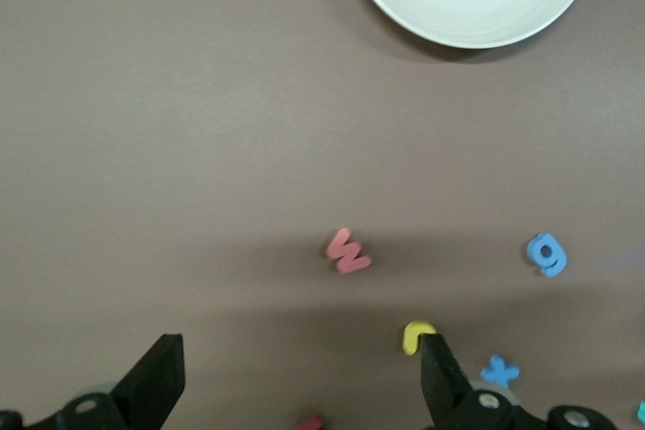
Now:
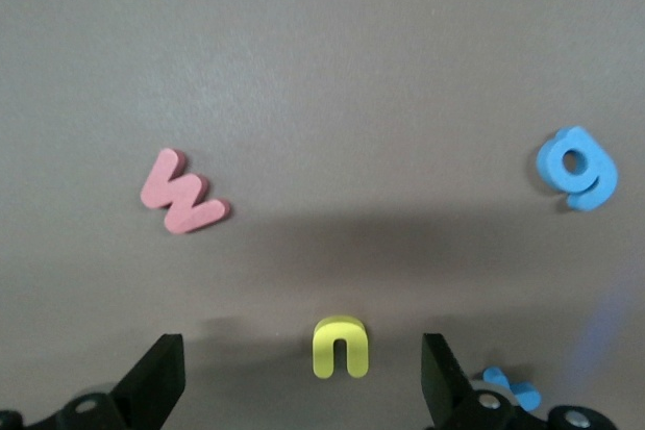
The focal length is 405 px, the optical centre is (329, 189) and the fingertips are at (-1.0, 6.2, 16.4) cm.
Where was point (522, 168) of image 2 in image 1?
[519, 252]
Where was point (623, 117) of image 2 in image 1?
[572, 229]
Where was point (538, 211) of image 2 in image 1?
[525, 274]
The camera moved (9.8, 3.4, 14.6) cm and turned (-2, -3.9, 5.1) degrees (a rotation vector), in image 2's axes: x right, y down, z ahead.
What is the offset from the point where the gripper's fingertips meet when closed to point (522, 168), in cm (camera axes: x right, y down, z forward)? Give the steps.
Same point in image 1: (519, 252)
Lens distortion: small
With the camera's turn undone = (519, 252) rotated by (2, 3.9, -5.1) degrees = (557, 221)
Parallax in y = 221 - 168 = 53 px
Pixels from centre = 221 - 189 = 32 px
Depth = (focal length * move down - pixels from centre * move ahead) / parallax = (405 * 3.4 - 32 * 14.6) / 53 = (1377 - 467.2) / 53 = 909.8 / 53 = 17.2 cm
Right of the camera = (x - centre x) * depth / focal length = (522 - 329) * 17.2 / 405 = 8.2 cm
Down from the camera = (y - centre y) * depth / focal length = (168 - 189) * 17.2 / 405 = -0.9 cm
From the fingertips = (right, down, depth) - fingertips = (8.2, -0.9, 17.2) - (-1.0, 6.2, 16.4) = (9.2, -7.1, 0.8) cm
If I closed now, would that point be between the fingertips? no
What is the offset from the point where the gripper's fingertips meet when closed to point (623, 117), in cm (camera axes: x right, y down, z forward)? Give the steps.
Same point in image 1: (572, 229)
Lens distortion: small
With the camera's turn undone = (572, 229) rotated by (2, 3.9, -5.1) degrees = (613, 192)
Parallax in y = 192 - 117 = 75 px
Pixels from centre = 192 - 189 = 3 px
Depth = (focal length * move down - pixels from centre * move ahead) / parallax = (405 * 3.4 - 3 * 14.6) / 75 = (1377 - 43.8) / 75 = 1333.2 / 75 = 17.8 cm
Right of the camera ≈ 13.1 cm
Down from the camera ≈ -3.3 cm
From the fingertips = (right, down, depth) - fingertips = (13.1, -3.3, 17.8) - (-1.0, 6.2, 16.4) = (14.1, -9.5, 1.4) cm
If I closed now, would that point be between the fingertips? no
